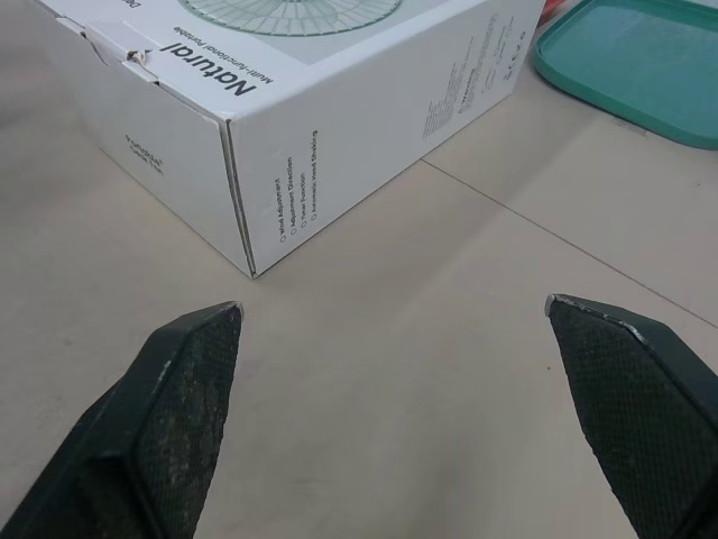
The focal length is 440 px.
* **point [408, 323] distance from viewpoint:** 202 mm.
* **more remote of point [385, 404] and point [604, 233]:** Point [604, 233].
* **point [291, 254] camera distance:** 222 mm.
